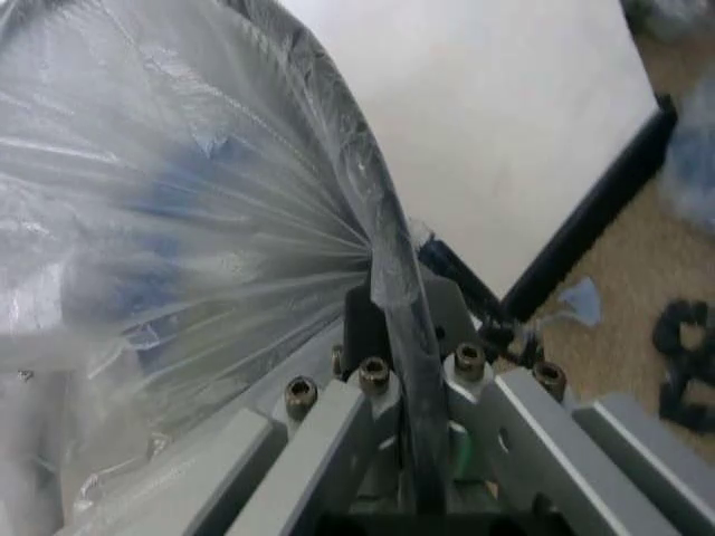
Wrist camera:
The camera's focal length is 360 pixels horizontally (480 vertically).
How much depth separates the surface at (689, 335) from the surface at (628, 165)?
8.1 centimetres
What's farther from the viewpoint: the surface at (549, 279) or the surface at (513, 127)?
the surface at (549, 279)
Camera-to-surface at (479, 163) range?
39.3 centimetres
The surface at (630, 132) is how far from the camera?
42.1 centimetres
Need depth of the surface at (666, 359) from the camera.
35.5 centimetres
